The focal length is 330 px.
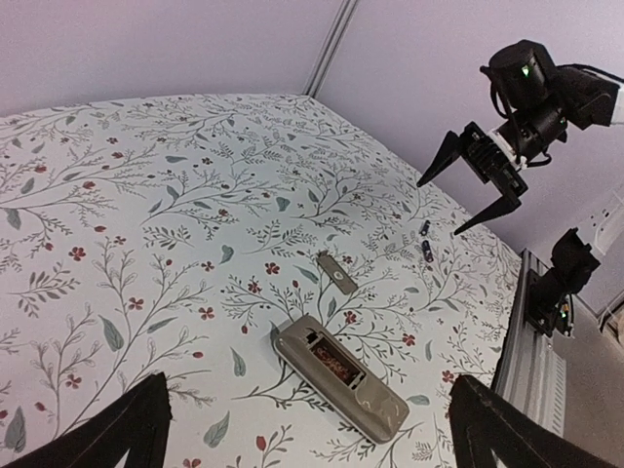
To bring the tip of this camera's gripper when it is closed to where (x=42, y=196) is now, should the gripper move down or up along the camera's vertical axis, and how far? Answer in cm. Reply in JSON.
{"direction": "up", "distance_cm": 8.8}

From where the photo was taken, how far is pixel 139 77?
0.507 m

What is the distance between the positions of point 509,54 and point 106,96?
610mm

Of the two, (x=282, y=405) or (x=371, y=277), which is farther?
(x=371, y=277)

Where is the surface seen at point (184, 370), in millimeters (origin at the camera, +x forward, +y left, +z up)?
(227, 95, -107)

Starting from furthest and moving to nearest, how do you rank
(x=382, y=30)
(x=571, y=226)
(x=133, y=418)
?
1. (x=382, y=30)
2. (x=571, y=226)
3. (x=133, y=418)

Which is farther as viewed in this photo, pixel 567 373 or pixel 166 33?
pixel 166 33

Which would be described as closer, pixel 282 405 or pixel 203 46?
pixel 282 405

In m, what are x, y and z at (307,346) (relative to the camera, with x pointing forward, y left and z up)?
(0.263, 0.001, -0.096)

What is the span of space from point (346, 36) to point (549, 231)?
2.430ft

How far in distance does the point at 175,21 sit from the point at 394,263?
54.8 centimetres

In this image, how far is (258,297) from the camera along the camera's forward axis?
31.0cm

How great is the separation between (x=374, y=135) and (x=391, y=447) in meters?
0.772

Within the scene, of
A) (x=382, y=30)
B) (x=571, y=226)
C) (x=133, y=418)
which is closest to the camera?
(x=133, y=418)

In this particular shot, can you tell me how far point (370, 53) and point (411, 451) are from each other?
87.4cm

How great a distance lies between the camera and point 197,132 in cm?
49.8

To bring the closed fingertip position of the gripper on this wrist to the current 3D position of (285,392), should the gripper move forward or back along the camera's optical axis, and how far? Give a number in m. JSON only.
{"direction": "forward", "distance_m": 0.153}

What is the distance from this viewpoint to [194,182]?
40.1cm

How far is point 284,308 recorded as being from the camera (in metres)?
0.312

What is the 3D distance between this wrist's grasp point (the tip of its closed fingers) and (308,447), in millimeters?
167

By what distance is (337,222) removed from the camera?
0.457m

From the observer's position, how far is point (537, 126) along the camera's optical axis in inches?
12.14

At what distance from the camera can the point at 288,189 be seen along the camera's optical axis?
472 mm

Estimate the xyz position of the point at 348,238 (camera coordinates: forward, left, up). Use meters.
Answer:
(0.439, -0.052, -0.012)

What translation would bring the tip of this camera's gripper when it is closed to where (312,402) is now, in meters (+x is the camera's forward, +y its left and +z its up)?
(0.155, -0.002, -0.090)

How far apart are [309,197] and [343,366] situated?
0.887ft

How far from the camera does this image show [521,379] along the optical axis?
1.159ft
